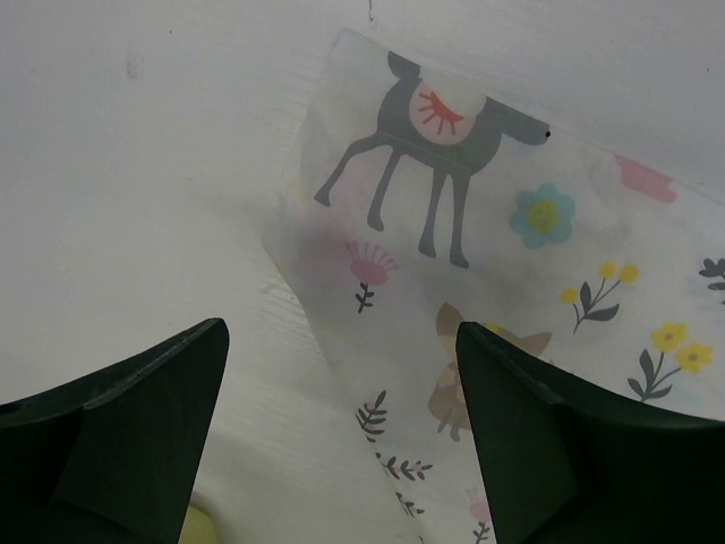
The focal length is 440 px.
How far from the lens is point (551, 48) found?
165 mm

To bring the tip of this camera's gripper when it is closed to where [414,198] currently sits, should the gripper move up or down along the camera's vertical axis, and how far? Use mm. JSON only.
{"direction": "up", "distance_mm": 51}

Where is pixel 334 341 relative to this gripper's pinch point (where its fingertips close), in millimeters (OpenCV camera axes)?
(-6, 13, 61)

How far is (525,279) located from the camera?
0.620ft

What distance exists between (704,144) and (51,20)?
0.894ft

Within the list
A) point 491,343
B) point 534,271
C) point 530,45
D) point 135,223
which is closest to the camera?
point 491,343

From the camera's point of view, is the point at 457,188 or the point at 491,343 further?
the point at 457,188

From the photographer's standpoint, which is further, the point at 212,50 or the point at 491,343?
the point at 212,50

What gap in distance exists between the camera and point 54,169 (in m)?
0.209

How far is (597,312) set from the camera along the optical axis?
0.617 ft

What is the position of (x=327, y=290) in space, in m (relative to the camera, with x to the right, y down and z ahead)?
(-0.014, 0.005, 0.204)

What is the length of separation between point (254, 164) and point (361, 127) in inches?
1.97

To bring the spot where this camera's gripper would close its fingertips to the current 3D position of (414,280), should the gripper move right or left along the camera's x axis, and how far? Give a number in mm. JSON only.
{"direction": "right", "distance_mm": 30}

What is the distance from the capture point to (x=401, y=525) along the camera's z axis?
0.766 ft

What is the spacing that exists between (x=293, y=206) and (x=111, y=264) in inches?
3.91

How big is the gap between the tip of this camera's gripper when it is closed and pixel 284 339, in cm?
7.2

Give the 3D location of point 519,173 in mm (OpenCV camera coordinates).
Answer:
(65, -42, 178)

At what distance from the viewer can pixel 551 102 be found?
17.0 cm

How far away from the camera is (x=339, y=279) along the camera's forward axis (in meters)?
0.202

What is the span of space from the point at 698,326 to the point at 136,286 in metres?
0.256

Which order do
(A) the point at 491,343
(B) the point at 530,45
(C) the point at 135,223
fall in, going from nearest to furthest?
1. (A) the point at 491,343
2. (B) the point at 530,45
3. (C) the point at 135,223

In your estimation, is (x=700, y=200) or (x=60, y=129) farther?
(x=60, y=129)

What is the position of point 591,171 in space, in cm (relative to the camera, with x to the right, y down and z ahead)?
(9.3, -4.2, 17.4)

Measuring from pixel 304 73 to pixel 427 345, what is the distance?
0.129 meters

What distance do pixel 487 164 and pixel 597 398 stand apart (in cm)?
11.9

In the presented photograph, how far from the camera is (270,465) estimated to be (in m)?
0.236

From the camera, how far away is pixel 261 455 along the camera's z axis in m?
0.235
